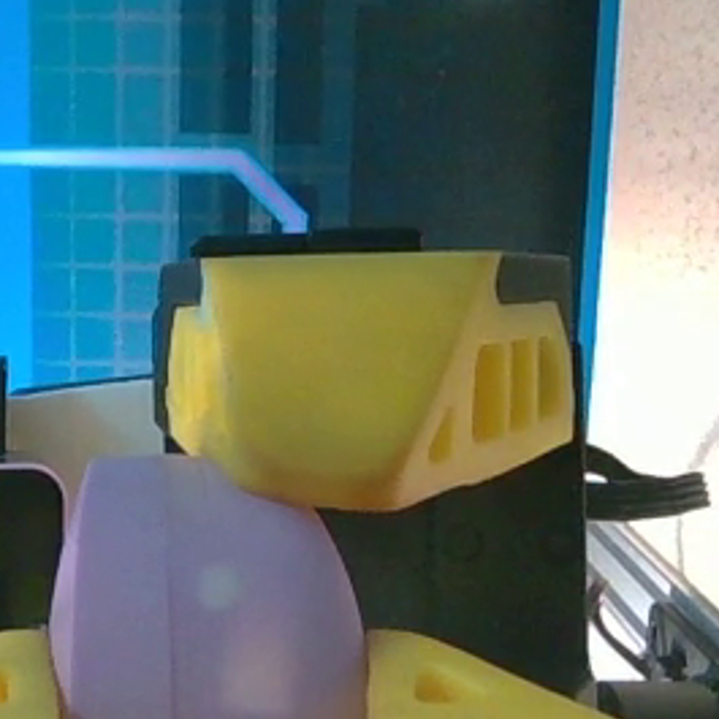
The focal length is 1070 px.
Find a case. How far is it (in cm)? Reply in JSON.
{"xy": [207, 698], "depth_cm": 7.8}
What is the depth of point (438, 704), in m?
0.08
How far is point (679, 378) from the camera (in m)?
0.59
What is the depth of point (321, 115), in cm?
78.0
